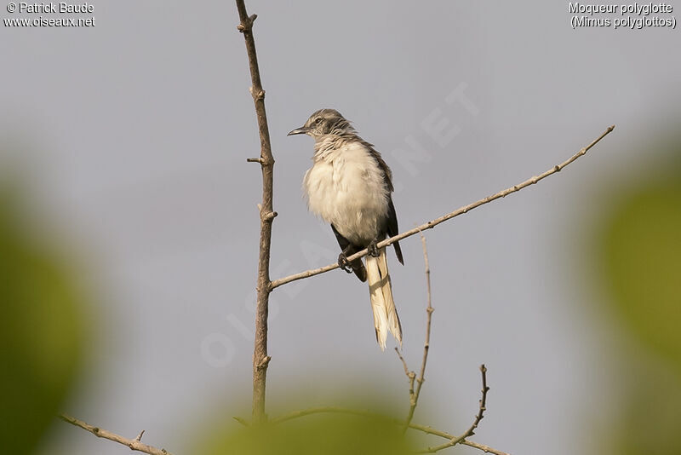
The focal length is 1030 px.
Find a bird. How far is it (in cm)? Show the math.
Location: (355, 208)
Edge pixels: (324, 109), (401, 344)
Apparent span = sqrt((401 - 324)**2 + (344 - 109)**2) = 247 px
Physical span ~ 22.0 cm
Distance from the camera = focal length * physical span / apparent span = 1030 * 22.0 / 247 = 91.7 cm
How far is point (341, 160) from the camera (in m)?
0.90
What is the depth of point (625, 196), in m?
0.36
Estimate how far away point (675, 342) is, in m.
0.36
